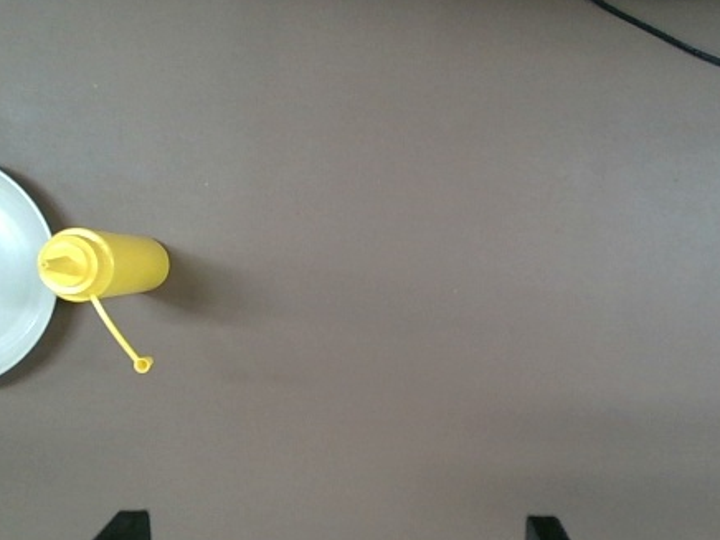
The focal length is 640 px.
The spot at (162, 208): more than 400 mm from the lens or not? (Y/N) Y
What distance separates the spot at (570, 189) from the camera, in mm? 562 mm
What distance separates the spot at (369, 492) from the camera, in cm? 56.6 cm
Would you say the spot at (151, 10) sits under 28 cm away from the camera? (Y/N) N
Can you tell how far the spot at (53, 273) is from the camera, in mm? 407 mm
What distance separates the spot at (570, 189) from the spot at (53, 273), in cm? 41.5 cm
